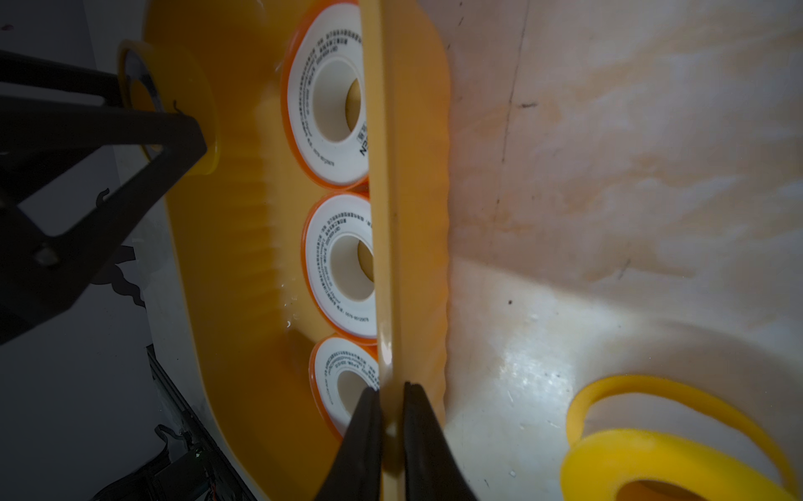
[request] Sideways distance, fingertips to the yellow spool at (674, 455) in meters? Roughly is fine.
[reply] Looks like 0.08 metres to the right.
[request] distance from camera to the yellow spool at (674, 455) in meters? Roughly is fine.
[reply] The yellow spool at (674, 455) sits about 0.08 metres away.
